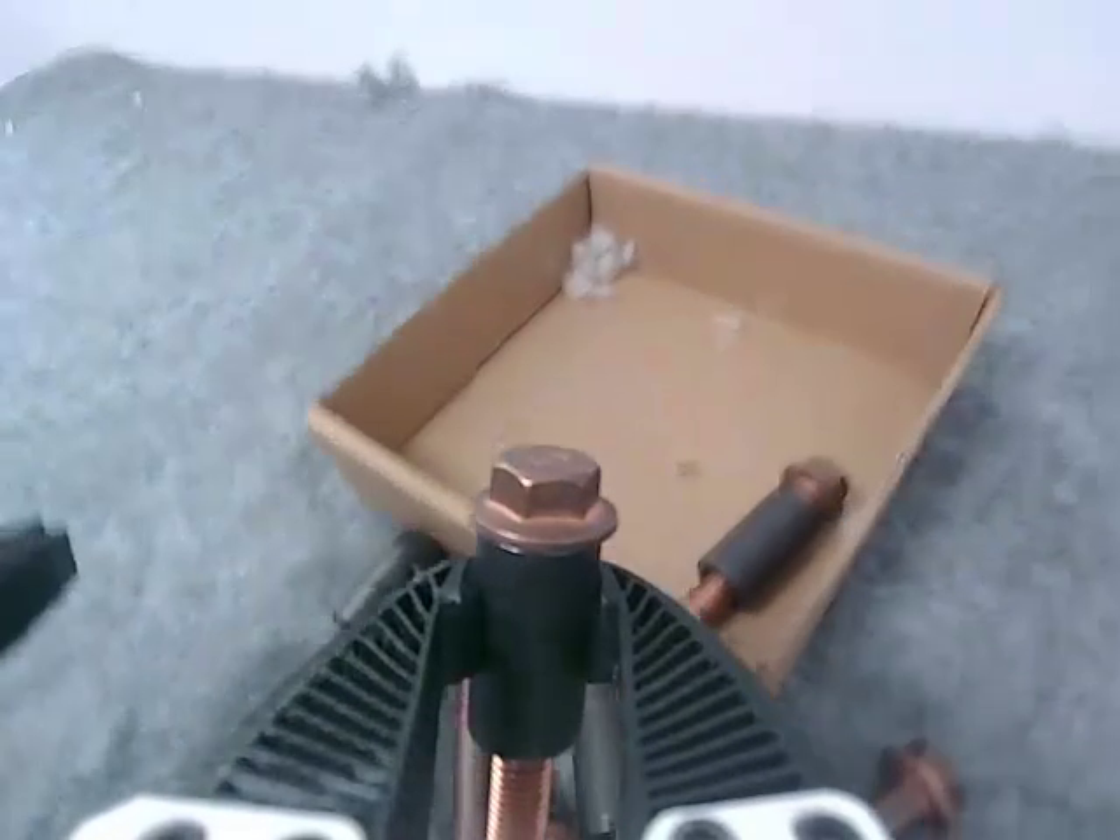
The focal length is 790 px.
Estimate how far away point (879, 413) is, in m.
0.266
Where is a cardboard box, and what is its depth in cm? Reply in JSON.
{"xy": [763, 340], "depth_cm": 29.4}
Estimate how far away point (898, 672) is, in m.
0.211
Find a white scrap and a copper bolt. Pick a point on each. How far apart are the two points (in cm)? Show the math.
White scrap: pixel (601, 254), depth ≈ 31.9 cm
Copper bolt: pixel (919, 786), depth ≈ 18.4 cm
Difference in the image plane ≈ 16.8 cm
Depth difference = 31.9 − 18.4 = 13.5 cm
Straight-line distance = √(difference in the image plane² + depth difference²) = √(16.8² + 13.5²) = 21.6 cm
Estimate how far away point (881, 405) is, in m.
0.268
